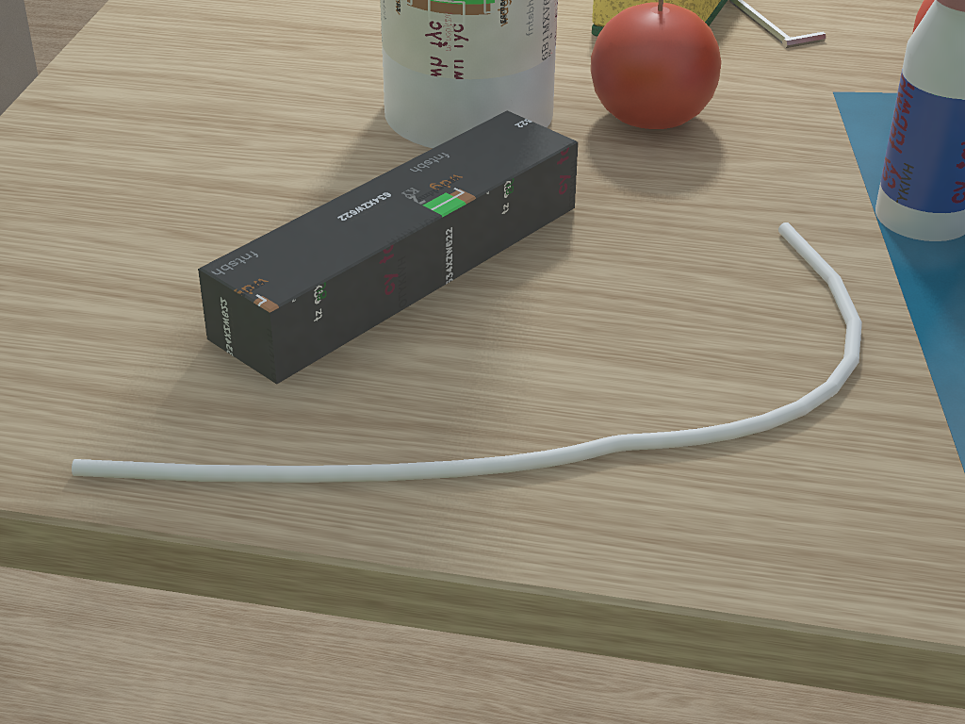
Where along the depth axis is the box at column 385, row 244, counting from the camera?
Roughly 61.5 centimetres
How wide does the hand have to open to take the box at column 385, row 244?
Roughly 5.6 centimetres
